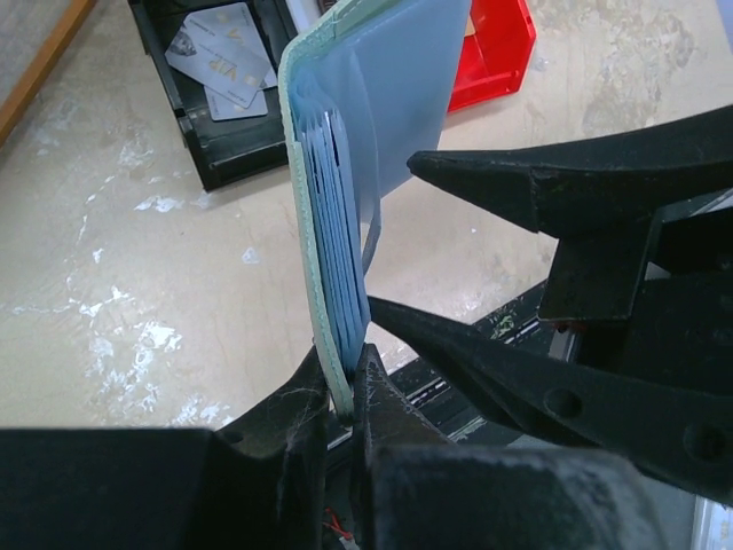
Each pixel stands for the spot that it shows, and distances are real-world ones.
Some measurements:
Measured point to point, pixel <674, 228> and pixel <434, 80> are 9.9 cm apart.
In camera coordinates, pixel <267, 237> has a depth of 44.5 cm.
Pixel <7, 233> and pixel <267, 237> are 21.8 cm apart.
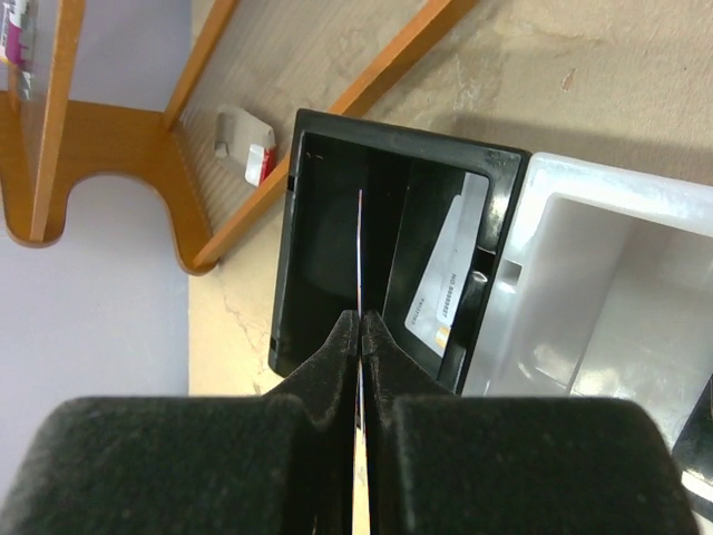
Measured point to point, pixel <49, 117> and pixel <226, 203> are 20.5 cm apart.
In camera coordinates, pixel <37, 379> has a depth of 50.6 cm.
Pixel <656, 61> and pixel <41, 258> are 56.3 cm apart.
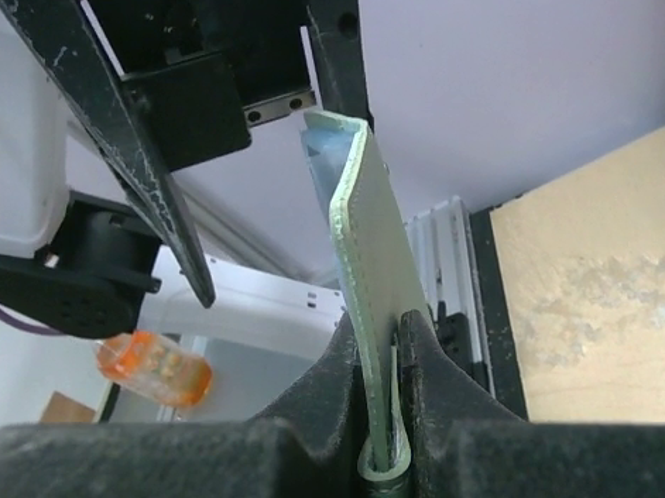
Measured point to point, pixel <96, 52> and pixel <244, 260> are 65.6 cm apart.
In camera coordinates, pixel <96, 52> has a depth of 19.0 cm.
Pixel <448, 288> and pixel <555, 356> are 17.7 cm apart.
